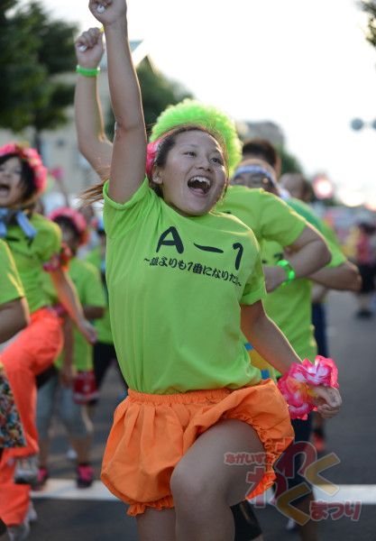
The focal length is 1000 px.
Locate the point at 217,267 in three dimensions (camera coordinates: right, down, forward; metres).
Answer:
(0.10, -0.01, 3.38)

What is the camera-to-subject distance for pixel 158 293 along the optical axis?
10.8 feet

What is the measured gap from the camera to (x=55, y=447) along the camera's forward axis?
8.13 meters

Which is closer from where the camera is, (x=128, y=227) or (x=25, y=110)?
(x=128, y=227)

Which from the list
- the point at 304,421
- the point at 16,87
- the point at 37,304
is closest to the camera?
the point at 304,421

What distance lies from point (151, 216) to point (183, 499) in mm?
953

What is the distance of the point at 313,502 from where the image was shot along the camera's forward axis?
4836 millimetres

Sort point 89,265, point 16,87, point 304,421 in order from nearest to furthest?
1. point 304,421
2. point 89,265
3. point 16,87

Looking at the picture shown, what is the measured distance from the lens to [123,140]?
334 centimetres

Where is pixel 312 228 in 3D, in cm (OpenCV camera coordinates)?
(60, -20, 480)

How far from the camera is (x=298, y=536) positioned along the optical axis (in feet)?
18.0

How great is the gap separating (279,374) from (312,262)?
21.7 inches

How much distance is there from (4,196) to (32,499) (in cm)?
203

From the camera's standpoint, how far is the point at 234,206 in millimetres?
4723

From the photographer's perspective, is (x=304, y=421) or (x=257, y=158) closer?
(x=304, y=421)

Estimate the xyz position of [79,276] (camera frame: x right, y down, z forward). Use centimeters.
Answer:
(-88, 5, 814)

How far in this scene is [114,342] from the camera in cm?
347

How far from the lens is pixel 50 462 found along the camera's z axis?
24.8 ft

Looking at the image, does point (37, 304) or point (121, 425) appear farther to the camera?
point (37, 304)

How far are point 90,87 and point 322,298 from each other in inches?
146

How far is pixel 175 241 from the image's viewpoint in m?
3.37

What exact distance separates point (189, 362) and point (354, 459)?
14.3ft

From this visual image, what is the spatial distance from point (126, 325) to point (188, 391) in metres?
0.31
